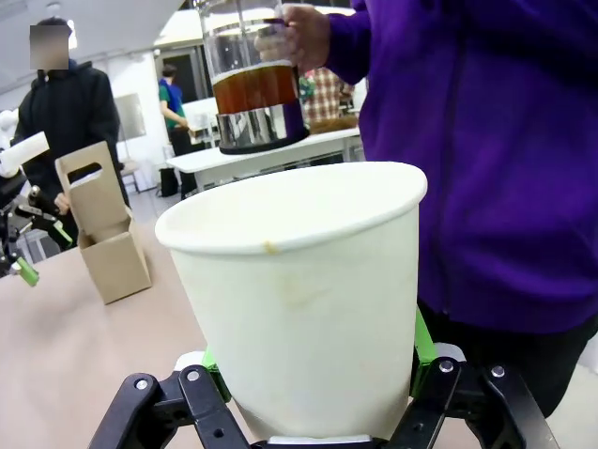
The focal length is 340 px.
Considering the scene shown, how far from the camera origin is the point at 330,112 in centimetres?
238.3

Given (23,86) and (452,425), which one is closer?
(452,425)

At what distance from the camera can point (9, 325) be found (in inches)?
16.05

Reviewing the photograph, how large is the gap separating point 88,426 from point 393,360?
0.305 metres

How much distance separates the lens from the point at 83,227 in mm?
486

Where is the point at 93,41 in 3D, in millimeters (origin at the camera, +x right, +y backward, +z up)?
(-3024, -3890, 2712)

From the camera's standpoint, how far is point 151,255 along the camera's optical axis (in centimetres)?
59.5

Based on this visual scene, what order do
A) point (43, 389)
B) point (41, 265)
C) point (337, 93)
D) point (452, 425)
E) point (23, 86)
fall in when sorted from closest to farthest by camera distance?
point (452, 425) → point (43, 389) → point (41, 265) → point (337, 93) → point (23, 86)

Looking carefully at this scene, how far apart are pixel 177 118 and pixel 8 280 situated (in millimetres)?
3546

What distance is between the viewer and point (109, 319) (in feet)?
1.333

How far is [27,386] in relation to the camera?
28.0 cm

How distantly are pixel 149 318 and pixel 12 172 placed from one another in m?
0.259

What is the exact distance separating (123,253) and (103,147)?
0.588 feet

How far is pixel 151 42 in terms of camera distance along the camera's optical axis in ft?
16.396

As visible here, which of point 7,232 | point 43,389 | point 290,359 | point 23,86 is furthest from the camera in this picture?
point 23,86

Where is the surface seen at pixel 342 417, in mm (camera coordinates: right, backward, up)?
(12, -85, -54)

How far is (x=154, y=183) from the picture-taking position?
5.350 metres

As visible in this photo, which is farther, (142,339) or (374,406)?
(142,339)

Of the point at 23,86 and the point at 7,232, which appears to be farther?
the point at 23,86

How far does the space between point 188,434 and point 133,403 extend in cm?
19.4

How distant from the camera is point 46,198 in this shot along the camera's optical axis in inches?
15.94

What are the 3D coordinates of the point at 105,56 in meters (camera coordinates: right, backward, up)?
(-3.426, -4.889, 2.996)

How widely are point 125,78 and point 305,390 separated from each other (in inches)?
257.71
